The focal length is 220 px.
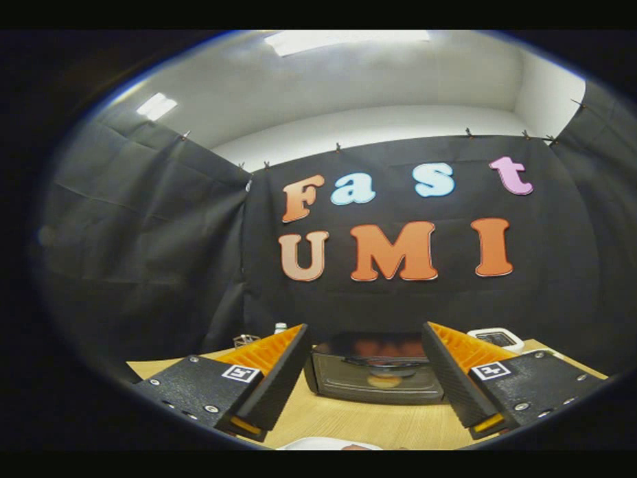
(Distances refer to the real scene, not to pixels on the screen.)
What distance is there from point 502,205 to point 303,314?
46.17 inches

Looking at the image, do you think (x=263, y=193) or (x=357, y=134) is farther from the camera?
(x=357, y=134)

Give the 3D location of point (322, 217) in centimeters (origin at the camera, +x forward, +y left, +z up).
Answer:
(119.2, -1.7, 13.2)

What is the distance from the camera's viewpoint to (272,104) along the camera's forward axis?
207.7cm

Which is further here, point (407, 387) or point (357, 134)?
point (357, 134)

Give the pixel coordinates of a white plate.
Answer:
[326,444]

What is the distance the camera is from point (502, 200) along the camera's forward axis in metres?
0.748

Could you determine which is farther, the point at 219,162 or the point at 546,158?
the point at 219,162

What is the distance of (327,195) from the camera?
3.969 feet

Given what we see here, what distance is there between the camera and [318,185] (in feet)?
4.117

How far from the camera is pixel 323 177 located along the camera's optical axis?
4.105 feet

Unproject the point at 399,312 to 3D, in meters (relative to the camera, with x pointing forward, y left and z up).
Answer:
(0.886, -0.342, -0.373)

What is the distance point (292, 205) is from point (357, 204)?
1.370ft

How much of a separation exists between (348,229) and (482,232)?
638 millimetres

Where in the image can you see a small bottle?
(280, 327)

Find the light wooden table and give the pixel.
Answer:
(362, 423)

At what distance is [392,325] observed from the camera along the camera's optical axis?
2.913 ft

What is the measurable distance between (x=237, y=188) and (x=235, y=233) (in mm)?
368

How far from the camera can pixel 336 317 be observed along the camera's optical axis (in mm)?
1035

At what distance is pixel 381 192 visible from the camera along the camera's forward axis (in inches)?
41.42

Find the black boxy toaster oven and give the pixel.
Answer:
(374, 375)
